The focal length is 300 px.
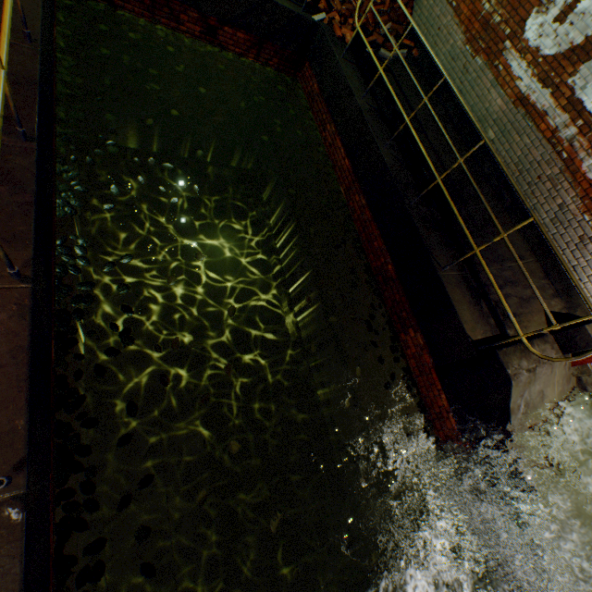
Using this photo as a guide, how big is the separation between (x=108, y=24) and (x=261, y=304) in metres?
6.51

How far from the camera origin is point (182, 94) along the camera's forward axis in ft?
23.1

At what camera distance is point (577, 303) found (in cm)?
480

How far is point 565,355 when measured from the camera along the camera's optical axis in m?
4.65

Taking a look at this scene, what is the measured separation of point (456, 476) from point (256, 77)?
864cm

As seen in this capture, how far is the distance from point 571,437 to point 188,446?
268 inches

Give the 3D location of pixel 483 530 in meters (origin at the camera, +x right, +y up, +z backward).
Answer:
(2.75, -3.45, -4.35)

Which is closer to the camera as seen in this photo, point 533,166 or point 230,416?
point 533,166

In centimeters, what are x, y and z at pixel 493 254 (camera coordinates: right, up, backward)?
(346, 72, -518)

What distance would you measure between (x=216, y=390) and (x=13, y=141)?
5963 millimetres

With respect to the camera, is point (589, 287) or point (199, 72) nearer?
point (589, 287)

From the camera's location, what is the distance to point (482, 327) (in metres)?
4.39

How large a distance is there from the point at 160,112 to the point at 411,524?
10.5 metres

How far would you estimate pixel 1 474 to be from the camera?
1.60 m

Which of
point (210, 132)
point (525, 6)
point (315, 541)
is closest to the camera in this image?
point (525, 6)

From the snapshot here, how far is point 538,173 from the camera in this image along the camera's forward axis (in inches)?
205

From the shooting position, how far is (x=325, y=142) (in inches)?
262

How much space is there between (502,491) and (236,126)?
9.52 meters

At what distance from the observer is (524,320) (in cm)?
475

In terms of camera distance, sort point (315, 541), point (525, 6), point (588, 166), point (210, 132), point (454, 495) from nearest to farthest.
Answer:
point (454, 495) < point (588, 166) < point (525, 6) < point (315, 541) < point (210, 132)

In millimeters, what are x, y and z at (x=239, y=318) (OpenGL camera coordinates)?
(-1550, -617, -8062)

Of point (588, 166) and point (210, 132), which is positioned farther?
point (210, 132)

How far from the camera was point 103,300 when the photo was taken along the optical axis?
6.30m
